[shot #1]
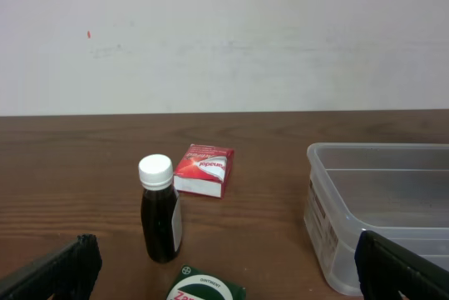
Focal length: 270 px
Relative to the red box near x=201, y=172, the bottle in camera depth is closer.
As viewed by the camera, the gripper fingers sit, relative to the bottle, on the right.
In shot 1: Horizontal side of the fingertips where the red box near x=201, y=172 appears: left
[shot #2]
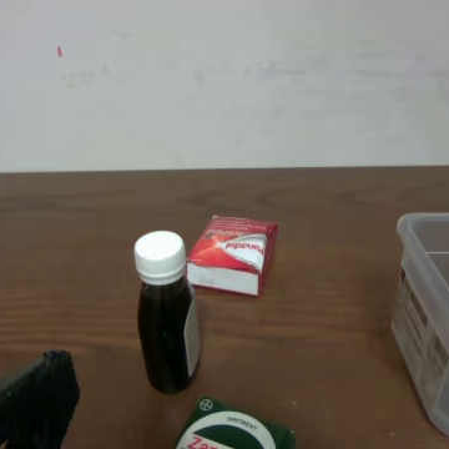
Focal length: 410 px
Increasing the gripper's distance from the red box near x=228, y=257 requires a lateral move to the right.
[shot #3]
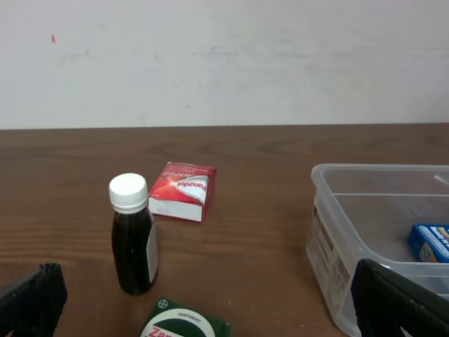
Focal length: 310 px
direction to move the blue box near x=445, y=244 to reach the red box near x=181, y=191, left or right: left
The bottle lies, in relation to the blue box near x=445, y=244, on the left side of it in the image.
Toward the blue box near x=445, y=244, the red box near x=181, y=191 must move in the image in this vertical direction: down.
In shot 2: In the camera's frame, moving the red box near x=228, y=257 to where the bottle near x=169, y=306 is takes 28 mm to the left, 22 mm down and 117 mm back.
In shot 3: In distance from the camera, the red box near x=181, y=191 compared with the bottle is farther.
